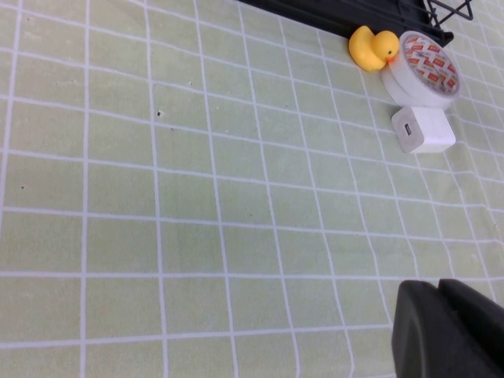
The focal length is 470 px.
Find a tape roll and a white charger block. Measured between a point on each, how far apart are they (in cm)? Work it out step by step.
Tape roll: pixel (424, 71), depth: about 56.5 cm
White charger block: pixel (424, 131), depth: about 48.6 cm
Offset across the image: about 8.7 cm
Depth offset = 56.5 - 48.6 = 7.9 cm
Straight-line distance = sqrt(offset across the image^2 + depth offset^2) = sqrt(8.7^2 + 7.9^2) = 11.8 cm
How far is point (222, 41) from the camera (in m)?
0.441
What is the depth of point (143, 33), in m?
0.398
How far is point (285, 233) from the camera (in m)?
0.380
